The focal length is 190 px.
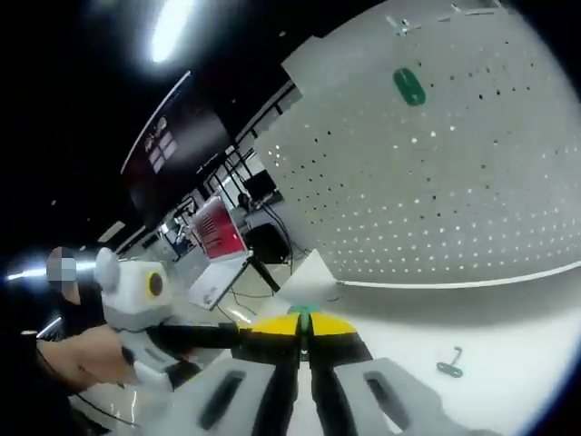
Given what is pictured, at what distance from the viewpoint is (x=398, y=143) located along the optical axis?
0.196m

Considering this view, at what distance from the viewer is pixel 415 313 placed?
0.261 meters

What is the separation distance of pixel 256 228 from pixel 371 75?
2.636 metres

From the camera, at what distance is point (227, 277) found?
1.942ft

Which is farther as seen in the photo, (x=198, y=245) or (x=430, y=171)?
(x=198, y=245)

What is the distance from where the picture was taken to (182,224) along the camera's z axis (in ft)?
14.230

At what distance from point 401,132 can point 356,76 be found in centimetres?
8.6

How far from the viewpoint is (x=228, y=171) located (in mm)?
5394

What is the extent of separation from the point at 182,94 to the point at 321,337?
714mm

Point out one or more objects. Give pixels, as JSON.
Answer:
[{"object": "spare hook", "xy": [449, 368]}]

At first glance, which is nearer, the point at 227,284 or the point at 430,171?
the point at 430,171

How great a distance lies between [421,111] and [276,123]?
0.221 meters

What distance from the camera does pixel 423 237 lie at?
0.803ft

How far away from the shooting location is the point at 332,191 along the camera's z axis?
0.303 meters

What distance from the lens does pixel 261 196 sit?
2924 millimetres

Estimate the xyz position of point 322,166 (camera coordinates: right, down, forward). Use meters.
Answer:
(0.032, -0.086, 0.285)

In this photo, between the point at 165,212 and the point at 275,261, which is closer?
the point at 165,212

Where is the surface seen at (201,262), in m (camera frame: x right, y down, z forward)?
(-2.358, 0.921, 4.026)
